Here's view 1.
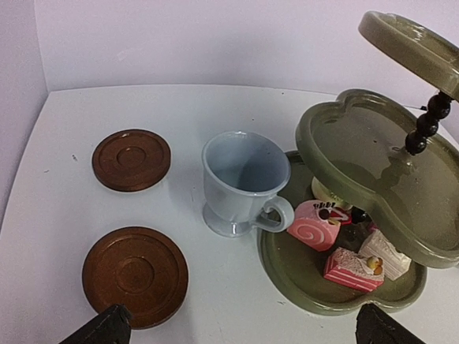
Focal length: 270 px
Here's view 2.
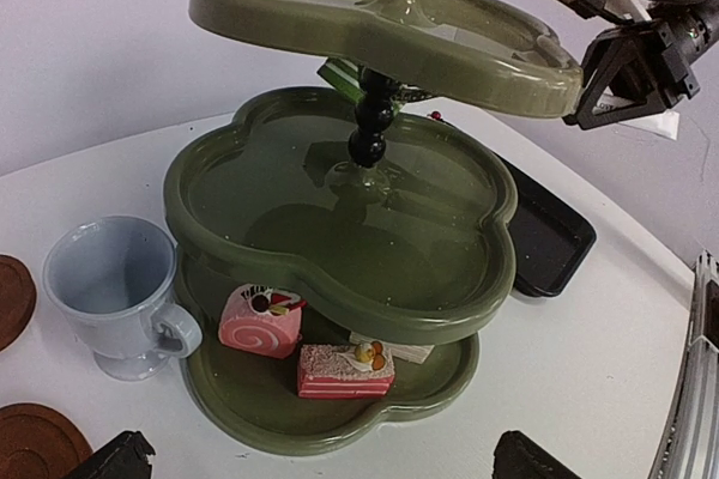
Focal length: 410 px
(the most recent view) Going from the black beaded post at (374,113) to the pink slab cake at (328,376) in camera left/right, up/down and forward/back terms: 1.0 inches left, 6.5 inches down and 1.9 inches forward.
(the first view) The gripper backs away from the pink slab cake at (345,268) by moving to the left.
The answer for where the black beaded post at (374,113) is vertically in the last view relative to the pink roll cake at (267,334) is up.
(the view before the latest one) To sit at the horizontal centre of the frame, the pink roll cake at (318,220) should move left.
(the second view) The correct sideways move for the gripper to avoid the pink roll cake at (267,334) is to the right.
